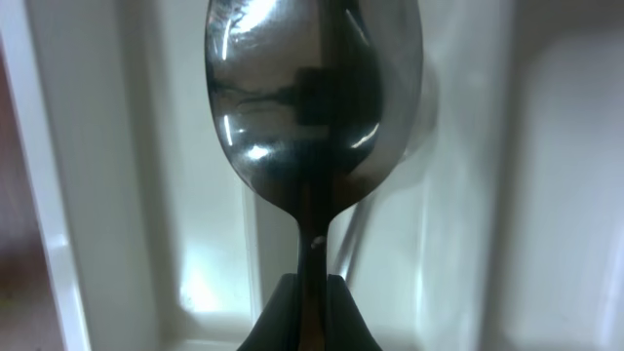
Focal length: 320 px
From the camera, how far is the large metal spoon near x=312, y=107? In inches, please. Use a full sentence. Relative to the camera, the large metal spoon near x=312, y=107 sits at a depth of 3.3in.
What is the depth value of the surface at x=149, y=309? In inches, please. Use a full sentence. Along the camera's viewing axis, the surface at x=149, y=309 is 8.7in out.
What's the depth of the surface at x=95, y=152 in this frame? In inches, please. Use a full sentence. From the lens, the surface at x=95, y=152 is about 7.0in away.
